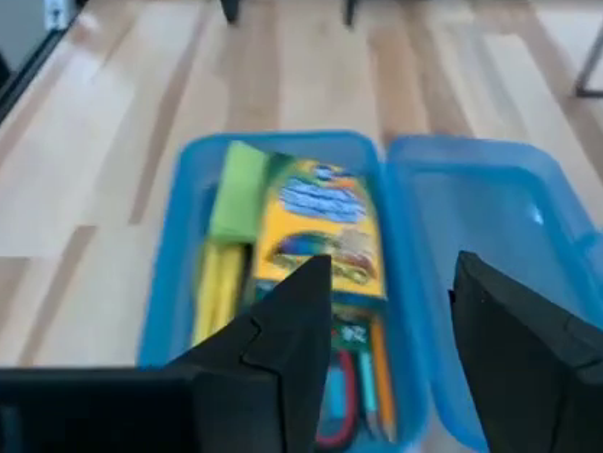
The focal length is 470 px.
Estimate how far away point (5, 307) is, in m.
0.279
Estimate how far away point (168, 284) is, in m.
0.274
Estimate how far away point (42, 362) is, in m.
0.258
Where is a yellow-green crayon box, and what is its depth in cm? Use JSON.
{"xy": [318, 209], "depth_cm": 27.5}
